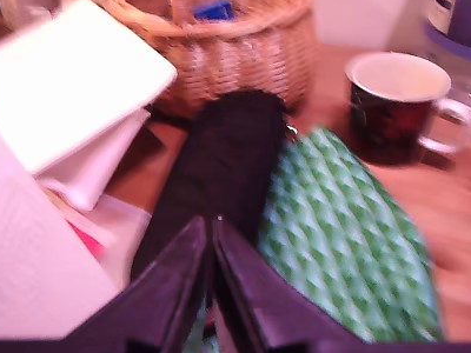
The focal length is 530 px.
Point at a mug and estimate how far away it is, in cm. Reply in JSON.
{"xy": [399, 90], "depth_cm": 48.1}
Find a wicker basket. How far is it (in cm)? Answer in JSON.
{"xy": [264, 48], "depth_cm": 48.3}
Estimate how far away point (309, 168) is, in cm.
41.8
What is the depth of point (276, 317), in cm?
8.5
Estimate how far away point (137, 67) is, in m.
0.46
